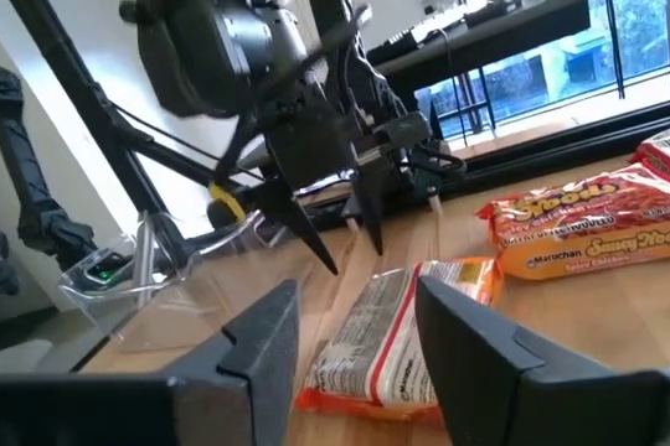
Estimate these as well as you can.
how far from the Fire Noodle packet at column 625, row 217 are the gripper tips right now
Tell me briefly.
Answer: 24.7 cm, roughly.
